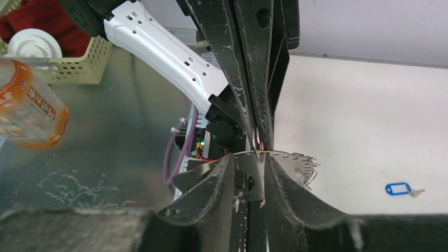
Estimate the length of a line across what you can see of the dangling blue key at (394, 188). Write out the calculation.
Real span: about 4.9 cm
Edges: (385, 190), (410, 187)
Span in pixels = sqrt((410 - 385)^2 + (190 - 187)^2) = 25 px
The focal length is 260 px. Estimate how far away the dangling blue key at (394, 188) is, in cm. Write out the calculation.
Distance from the camera = focal length * real span / span in pixels = 260 * 4.9 / 25 = 51.0 cm
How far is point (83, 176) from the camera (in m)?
0.46
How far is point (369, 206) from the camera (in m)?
0.47
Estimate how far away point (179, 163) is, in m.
0.48
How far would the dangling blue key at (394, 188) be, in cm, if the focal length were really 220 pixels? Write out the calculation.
Distance from the camera = focal length * real span / span in pixels = 220 * 4.9 / 25 = 43.1 cm
